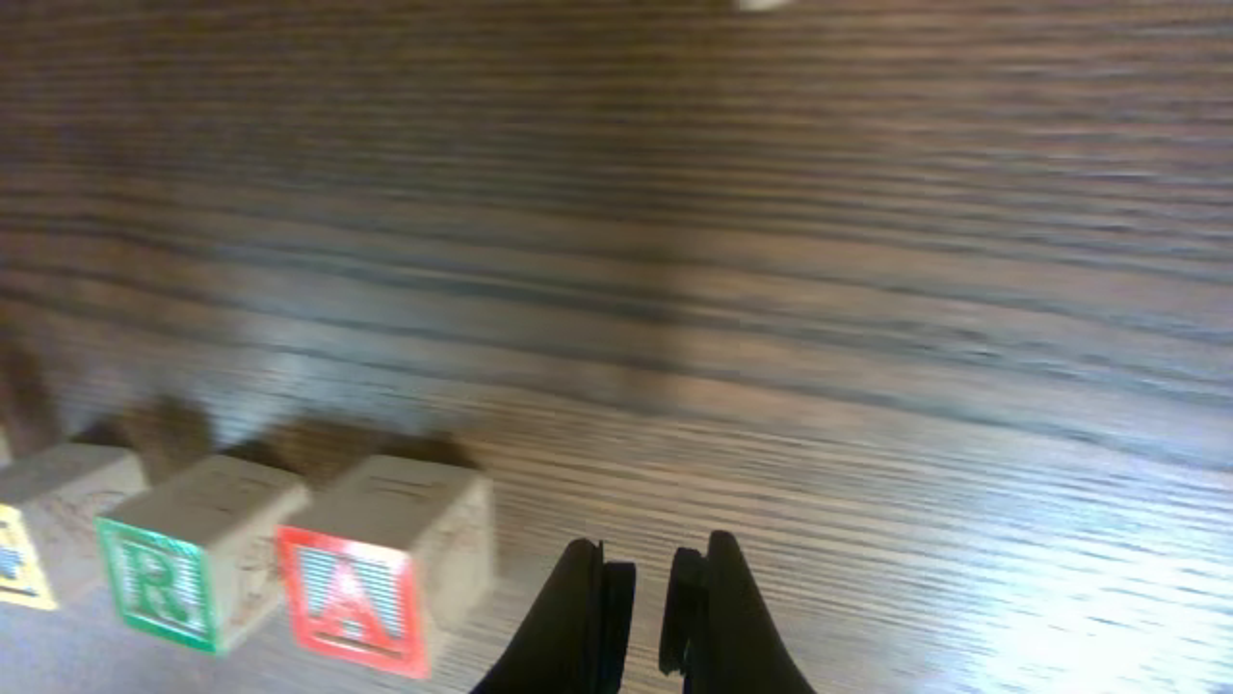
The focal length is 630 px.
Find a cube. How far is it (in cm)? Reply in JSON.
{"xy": [79, 479], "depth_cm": 15.8}
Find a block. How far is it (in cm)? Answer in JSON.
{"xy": [388, 548], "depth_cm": 11.3}
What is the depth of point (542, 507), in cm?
13.8
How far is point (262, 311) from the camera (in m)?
0.145
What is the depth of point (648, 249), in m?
0.115
